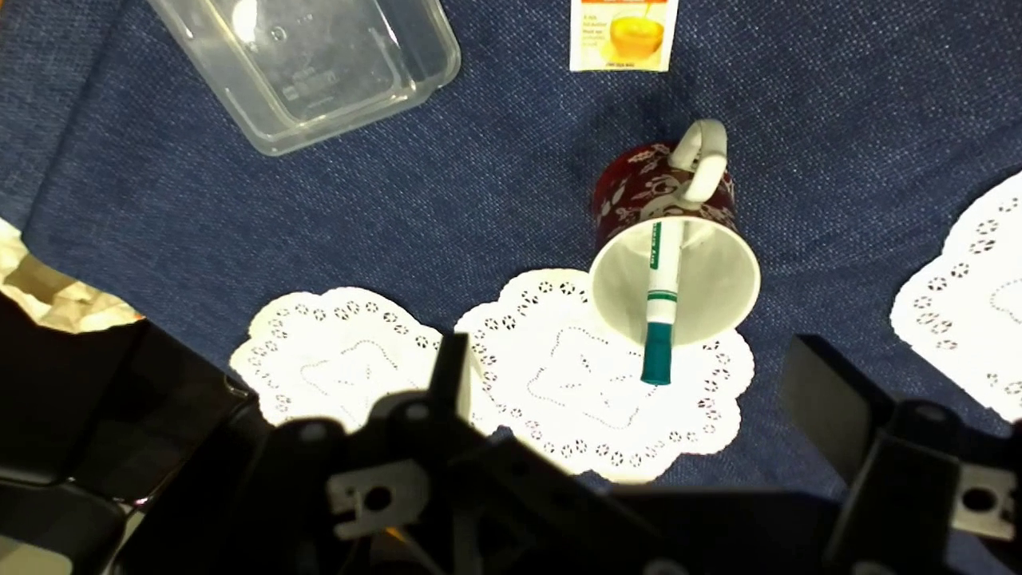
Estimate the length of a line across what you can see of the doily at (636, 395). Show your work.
Actual size ≈ 25.9 cm
Edges: (456, 323), (735, 435)
Size in the image = sqrt((735 - 456)^2 + (435 - 323)^2) = 301 px
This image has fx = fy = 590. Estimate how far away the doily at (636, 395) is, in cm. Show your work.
Distance = focal length * actual size / size in the image = 590 * 25.9 / 301 = 50.8 cm
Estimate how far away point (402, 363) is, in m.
0.508
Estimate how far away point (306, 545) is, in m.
0.083
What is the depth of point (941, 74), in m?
0.320
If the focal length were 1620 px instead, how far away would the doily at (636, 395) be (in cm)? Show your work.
Distance = focal length * actual size / size in the image = 1620 * 25.9 / 301 = 139.4 cm
